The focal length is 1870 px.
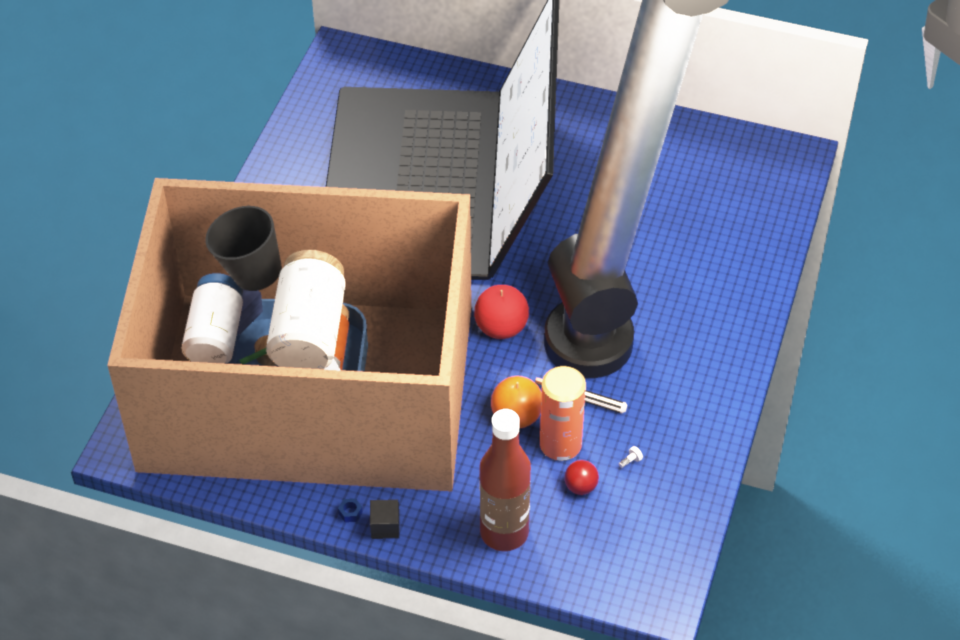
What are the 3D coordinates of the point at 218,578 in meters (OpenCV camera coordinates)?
(-0.226, 0.223, 1.614)

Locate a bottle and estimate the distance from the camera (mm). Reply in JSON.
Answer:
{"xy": [505, 486], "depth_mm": 2167}

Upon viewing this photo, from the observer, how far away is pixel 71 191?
12.763 ft

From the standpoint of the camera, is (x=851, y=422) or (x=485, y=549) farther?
(x=851, y=422)

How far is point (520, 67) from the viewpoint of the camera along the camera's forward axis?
105.01 inches

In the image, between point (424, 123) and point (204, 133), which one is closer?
point (424, 123)

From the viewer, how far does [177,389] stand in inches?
86.88

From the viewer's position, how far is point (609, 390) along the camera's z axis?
2428 mm

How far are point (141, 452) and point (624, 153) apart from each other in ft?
2.306

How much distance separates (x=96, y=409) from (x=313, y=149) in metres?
1.050

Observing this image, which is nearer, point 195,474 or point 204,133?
point 195,474

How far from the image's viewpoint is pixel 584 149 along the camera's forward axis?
270.1cm

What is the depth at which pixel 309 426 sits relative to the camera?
2245 mm

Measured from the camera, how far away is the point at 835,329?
11.974 ft

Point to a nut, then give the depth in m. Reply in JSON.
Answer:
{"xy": [347, 505], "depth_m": 2.311}

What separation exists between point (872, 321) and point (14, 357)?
1671 millimetres

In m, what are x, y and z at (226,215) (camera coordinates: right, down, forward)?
(-0.317, -0.131, 2.337)

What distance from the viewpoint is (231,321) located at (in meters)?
2.331

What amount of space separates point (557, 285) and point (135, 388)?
545 mm
